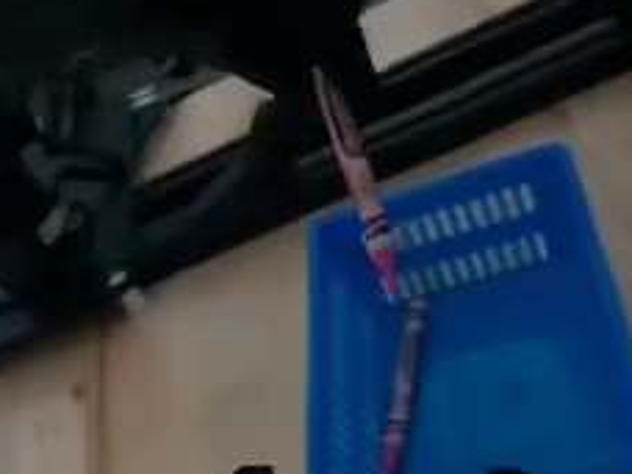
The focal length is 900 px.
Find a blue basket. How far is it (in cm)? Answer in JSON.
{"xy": [480, 350], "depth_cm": 38.3}
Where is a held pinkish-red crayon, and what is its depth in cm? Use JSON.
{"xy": [350, 156], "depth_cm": 31.7}
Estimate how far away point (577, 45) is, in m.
0.469
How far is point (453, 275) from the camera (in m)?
0.405
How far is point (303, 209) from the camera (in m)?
0.497
